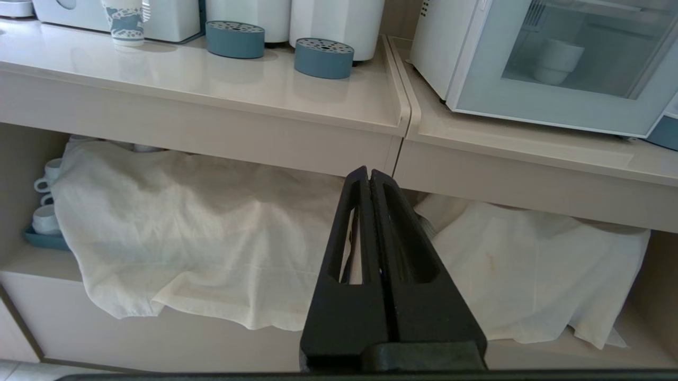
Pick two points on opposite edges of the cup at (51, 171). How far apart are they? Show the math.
True size: about 10.0 cm
Endpoints: (38, 192), (60, 158)
Size in pixels = sqrt((60 - 38)^2 + (192 - 158)^2) = 40 px
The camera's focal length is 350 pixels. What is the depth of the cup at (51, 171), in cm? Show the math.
Distance from the camera = focal length * true size / size in pixels = 350 * 10.0 / 40 = 87.5 cm
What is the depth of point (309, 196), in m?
0.83
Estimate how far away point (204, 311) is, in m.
0.79
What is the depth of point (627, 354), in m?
0.87
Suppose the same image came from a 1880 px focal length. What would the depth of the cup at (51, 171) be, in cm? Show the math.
Distance from the camera = focal length * true size / size in pixels = 1880 * 10.0 / 40 = 470.0 cm
